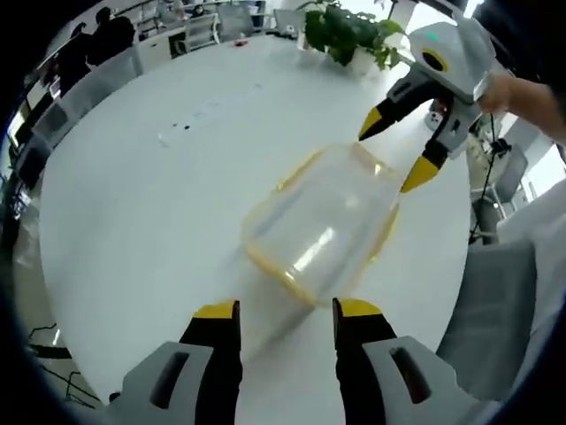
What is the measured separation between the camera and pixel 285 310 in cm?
18.6

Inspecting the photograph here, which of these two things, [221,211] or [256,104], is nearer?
[221,211]

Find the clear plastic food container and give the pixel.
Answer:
[323,232]

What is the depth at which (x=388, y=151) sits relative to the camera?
1.069 ft

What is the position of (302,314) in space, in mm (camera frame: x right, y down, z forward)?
(17, 112, 186)

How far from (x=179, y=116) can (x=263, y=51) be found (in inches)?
19.97

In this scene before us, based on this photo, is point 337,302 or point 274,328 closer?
point 337,302

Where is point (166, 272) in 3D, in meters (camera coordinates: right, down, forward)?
(-0.145, 0.071, 0.183)

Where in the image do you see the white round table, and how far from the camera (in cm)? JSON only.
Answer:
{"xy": [132, 204], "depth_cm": 21.1}

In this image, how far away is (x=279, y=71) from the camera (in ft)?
1.426

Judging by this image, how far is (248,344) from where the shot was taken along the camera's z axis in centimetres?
16.3

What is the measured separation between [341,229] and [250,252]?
11.8 cm

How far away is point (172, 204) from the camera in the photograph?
22.1 centimetres

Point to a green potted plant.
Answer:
(340, 34)

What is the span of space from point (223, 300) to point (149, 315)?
0.338ft

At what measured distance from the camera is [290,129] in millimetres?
309

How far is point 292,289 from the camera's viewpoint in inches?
7.75

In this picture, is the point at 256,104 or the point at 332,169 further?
the point at 256,104

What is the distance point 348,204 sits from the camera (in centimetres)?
25.5
